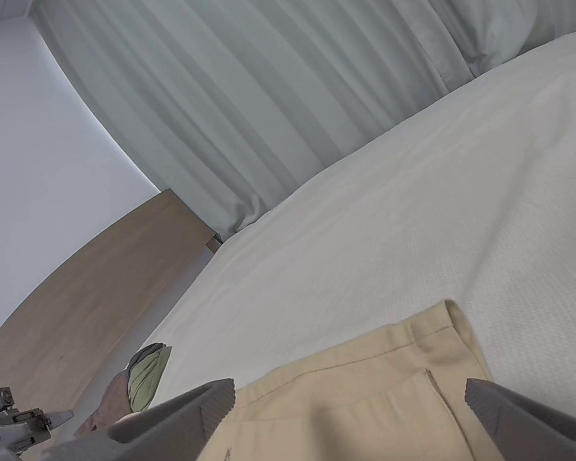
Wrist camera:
- Camera-to-spot at (348, 412) range?
A: 4.2 inches
B: 2.2 inches
- A
- Estimate the distance between the camera and the spot at (439, 131).
A: 9.5 inches
B: 5.4 inches
C: 16.6 inches
D: 3.1 inches
- C
- So how far is the spot at (348, 412) from the spot at (287, 396)?
A: 3.9 inches
B: 8.1 inches
C: 1.9 inches
D: 16.9 inches
- C
- I want to know how far the spot at (510, 230) is from the camera.
A: 3.1 inches
B: 7.8 inches
C: 4.9 inches
- C
- Between the spot at (287, 396) and the spot at (364, 428), what's closest to the camera?
A: the spot at (364, 428)
B: the spot at (287, 396)
- A
